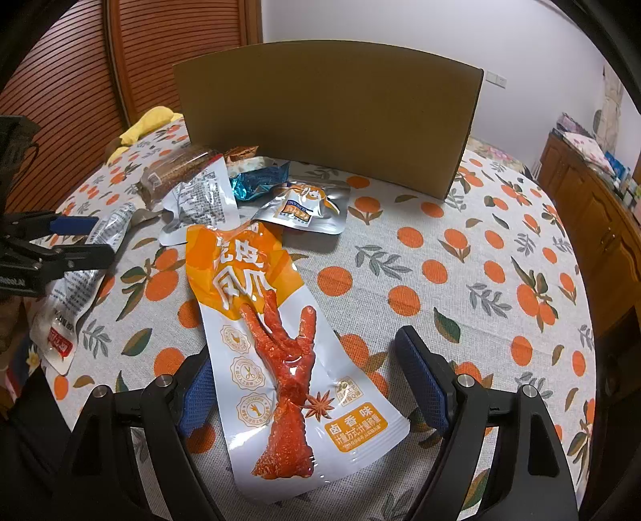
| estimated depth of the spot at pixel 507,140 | 53.7 inches |
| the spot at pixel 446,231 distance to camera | 6.7 inches |
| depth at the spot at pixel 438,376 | 2.9 inches |
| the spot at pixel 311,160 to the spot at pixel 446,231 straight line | 5.5 inches |
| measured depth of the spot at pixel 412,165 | 7.2 inches |
